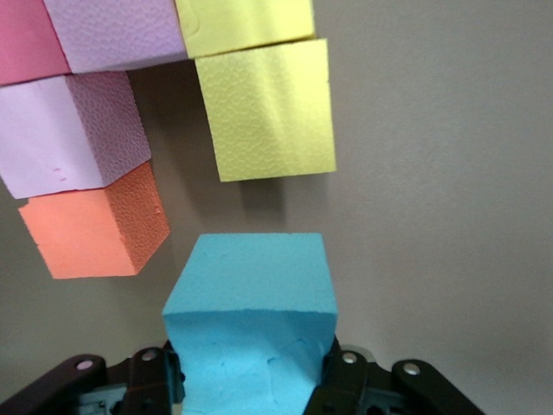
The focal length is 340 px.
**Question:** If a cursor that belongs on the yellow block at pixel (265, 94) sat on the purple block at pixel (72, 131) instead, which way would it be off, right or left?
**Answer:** left

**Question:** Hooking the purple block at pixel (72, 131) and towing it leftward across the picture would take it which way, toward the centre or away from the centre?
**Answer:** away from the centre

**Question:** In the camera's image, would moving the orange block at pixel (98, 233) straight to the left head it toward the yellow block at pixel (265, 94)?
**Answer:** no

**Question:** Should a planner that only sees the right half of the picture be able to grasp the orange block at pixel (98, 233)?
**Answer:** no

